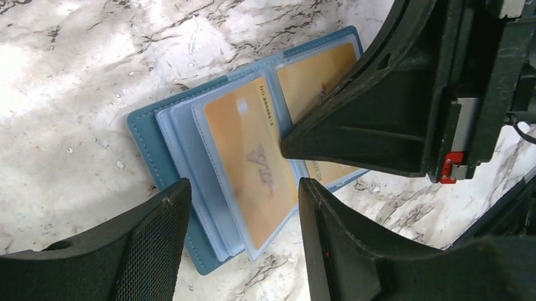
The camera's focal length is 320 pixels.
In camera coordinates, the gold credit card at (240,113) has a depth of 0.18 meters.
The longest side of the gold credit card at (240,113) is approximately 0.09 meters.
